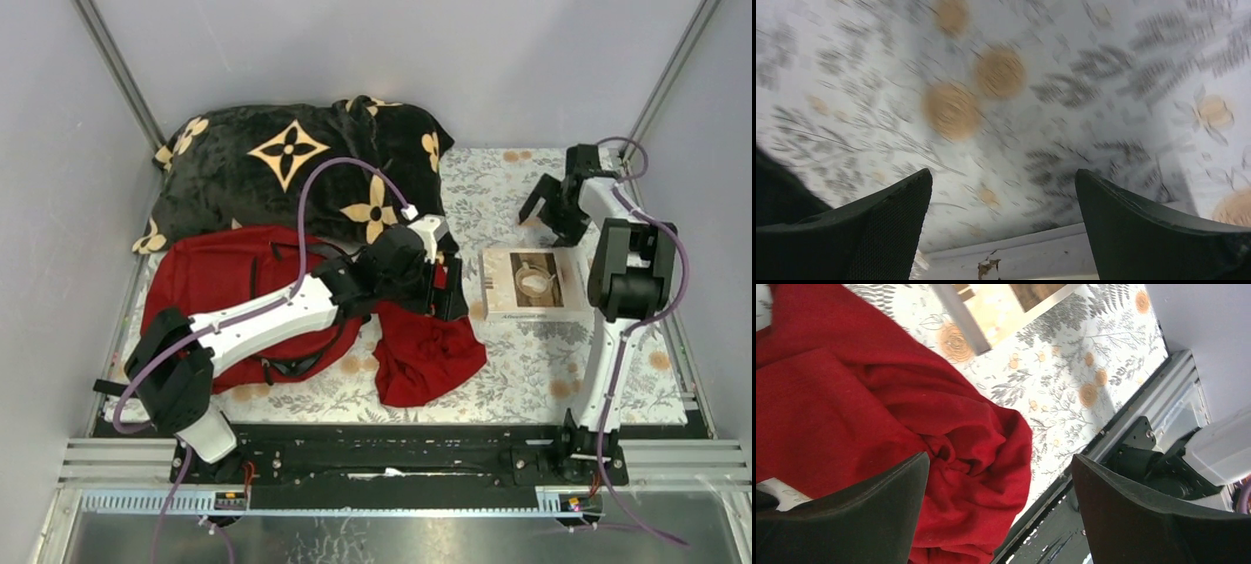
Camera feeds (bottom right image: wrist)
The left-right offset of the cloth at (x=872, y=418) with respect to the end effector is 11 cm to the left.
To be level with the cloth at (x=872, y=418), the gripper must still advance 6 cm.
